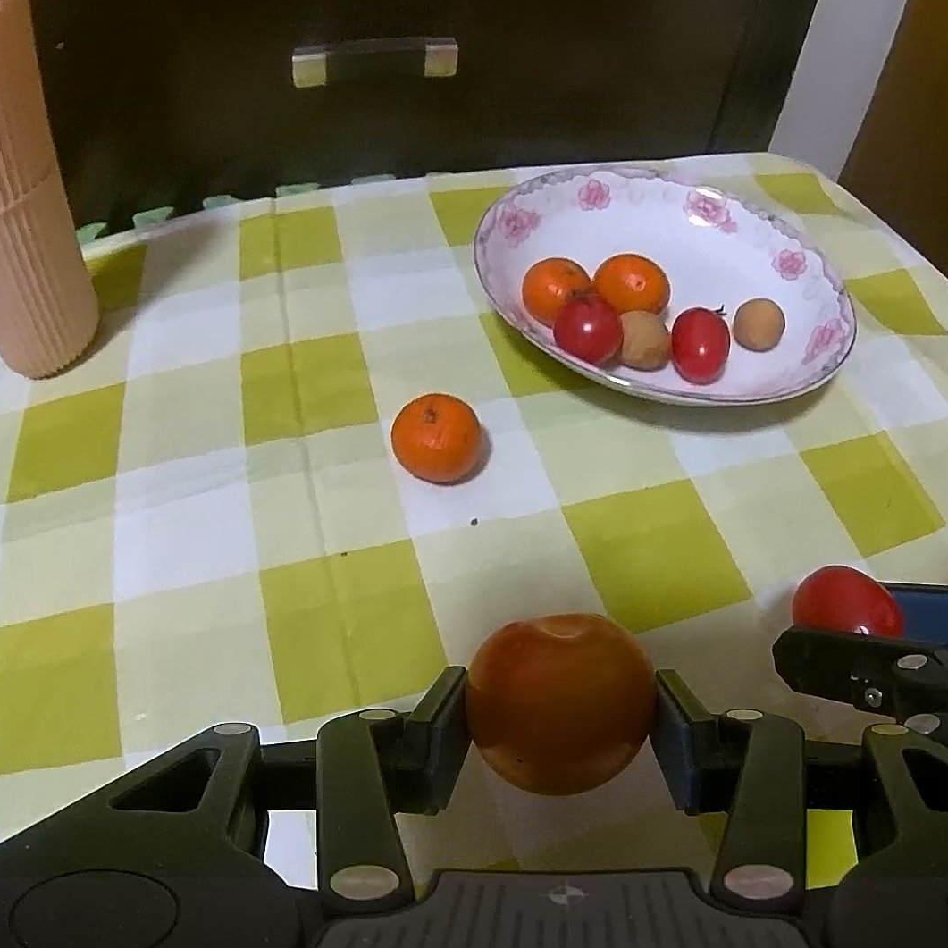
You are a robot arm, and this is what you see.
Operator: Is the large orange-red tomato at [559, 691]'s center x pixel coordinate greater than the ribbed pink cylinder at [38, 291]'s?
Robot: yes
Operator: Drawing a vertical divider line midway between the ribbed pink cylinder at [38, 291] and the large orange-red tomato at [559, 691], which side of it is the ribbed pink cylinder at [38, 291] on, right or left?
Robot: left
